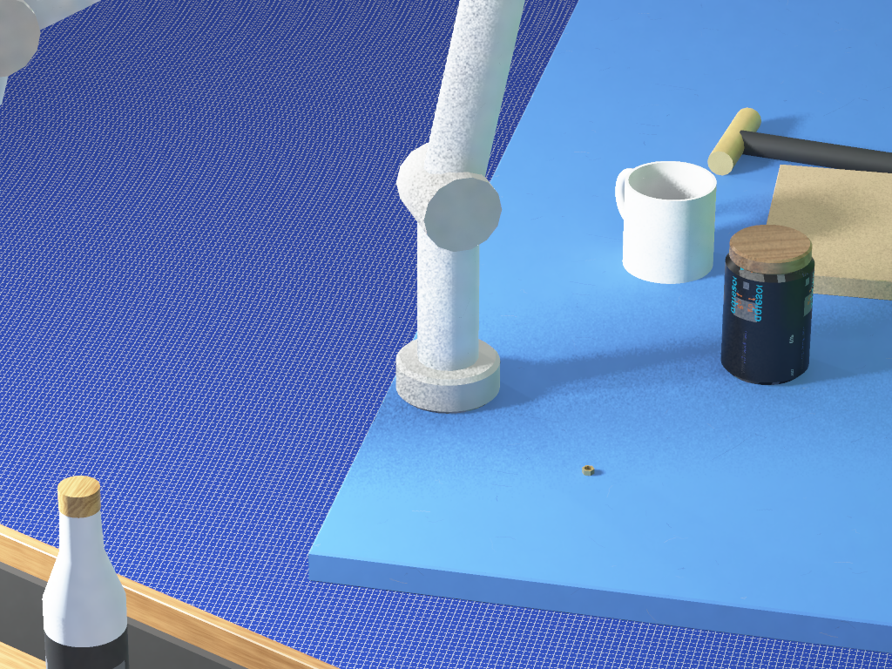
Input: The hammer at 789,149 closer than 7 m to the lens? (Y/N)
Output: Y
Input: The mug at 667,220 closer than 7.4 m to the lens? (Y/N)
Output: Y
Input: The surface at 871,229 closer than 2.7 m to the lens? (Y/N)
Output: N
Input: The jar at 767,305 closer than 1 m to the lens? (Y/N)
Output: N
